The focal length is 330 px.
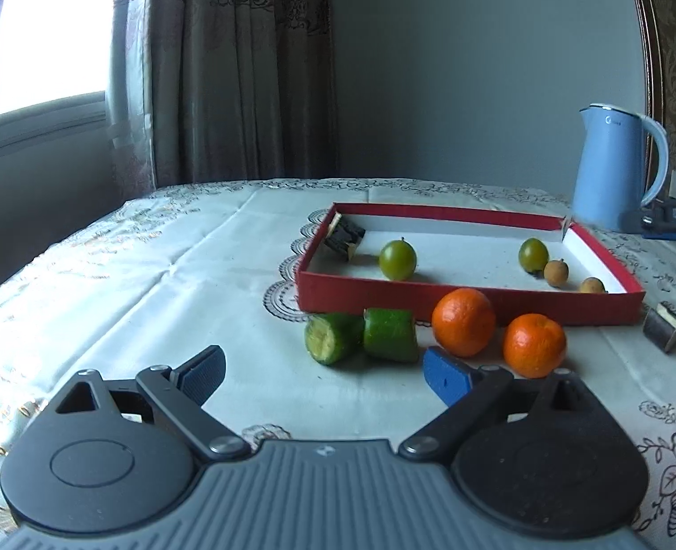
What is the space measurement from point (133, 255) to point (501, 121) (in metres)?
1.217

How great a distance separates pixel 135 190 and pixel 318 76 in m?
0.885

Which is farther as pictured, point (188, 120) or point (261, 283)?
point (188, 120)

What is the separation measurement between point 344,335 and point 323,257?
0.449 feet

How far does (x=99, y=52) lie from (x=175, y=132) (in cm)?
37.4

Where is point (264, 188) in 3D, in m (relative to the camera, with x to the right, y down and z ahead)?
(-0.139, -0.163, 0.601)

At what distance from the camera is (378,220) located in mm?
397

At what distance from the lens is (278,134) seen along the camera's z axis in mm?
1004

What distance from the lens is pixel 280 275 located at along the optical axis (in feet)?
1.012

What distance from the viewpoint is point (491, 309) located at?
198 mm

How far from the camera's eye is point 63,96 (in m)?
0.552

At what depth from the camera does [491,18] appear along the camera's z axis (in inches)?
33.76

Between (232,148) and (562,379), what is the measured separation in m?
0.962

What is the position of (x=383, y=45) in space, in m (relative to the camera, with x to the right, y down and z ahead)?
(0.188, -0.902, 1.080)

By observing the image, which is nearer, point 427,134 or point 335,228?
point 335,228

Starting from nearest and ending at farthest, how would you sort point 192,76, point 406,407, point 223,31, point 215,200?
point 406,407 → point 215,200 → point 192,76 → point 223,31

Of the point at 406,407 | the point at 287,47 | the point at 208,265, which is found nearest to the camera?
the point at 406,407

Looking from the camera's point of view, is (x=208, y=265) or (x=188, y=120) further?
(x=188, y=120)

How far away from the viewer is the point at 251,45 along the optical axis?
0.803m

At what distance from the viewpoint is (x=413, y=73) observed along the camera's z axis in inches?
42.80

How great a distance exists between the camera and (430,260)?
0.328 meters

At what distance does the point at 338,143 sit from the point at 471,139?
1.836ft

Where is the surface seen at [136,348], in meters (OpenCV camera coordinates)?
(-0.146, 0.054, 0.206)
